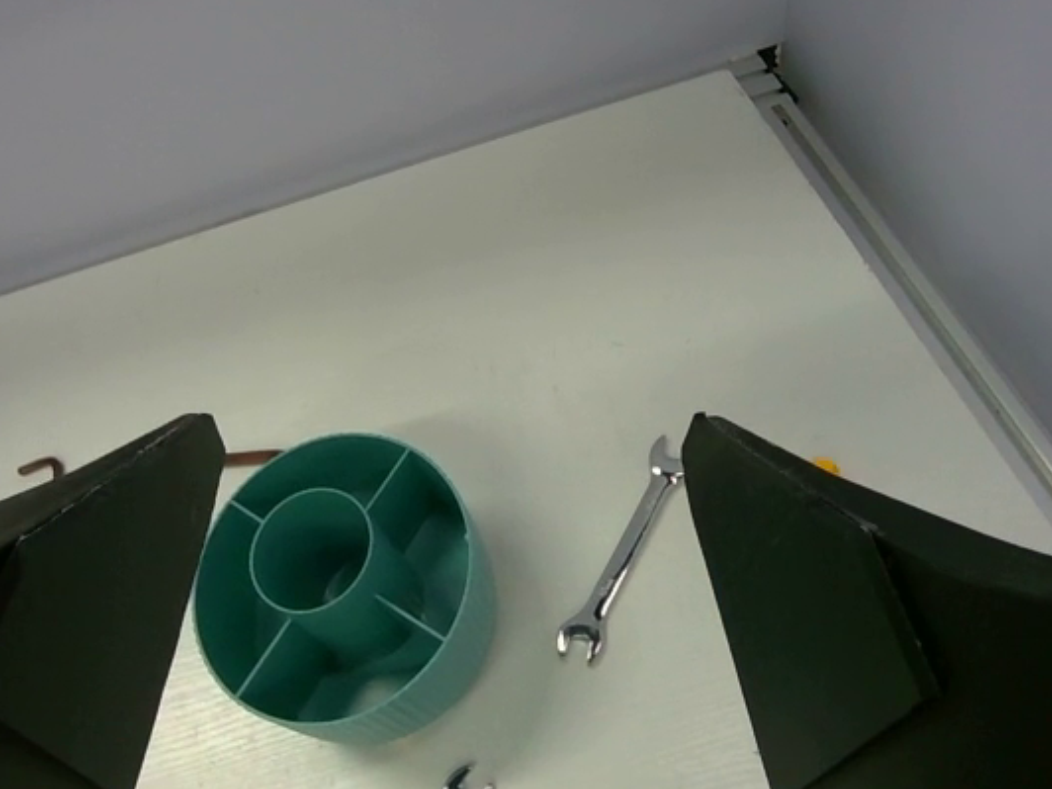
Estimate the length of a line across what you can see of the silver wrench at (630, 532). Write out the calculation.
Physical size ≈ 12.4 cm
Endpoints: (580, 639), (669, 452)
Size in the image = √((669 - 580)² + (639 - 452)²) = 207 px
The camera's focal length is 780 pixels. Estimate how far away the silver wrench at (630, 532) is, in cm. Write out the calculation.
Distance = focal length × physical size / size in the image = 780 × 12.4 / 207 = 46.7 cm
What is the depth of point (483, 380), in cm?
54.0
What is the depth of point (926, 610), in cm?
7.1
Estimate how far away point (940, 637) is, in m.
0.069
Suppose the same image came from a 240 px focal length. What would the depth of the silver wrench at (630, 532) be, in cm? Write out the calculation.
Distance = focal length × physical size / size in the image = 240 × 12.4 / 207 = 14.4 cm
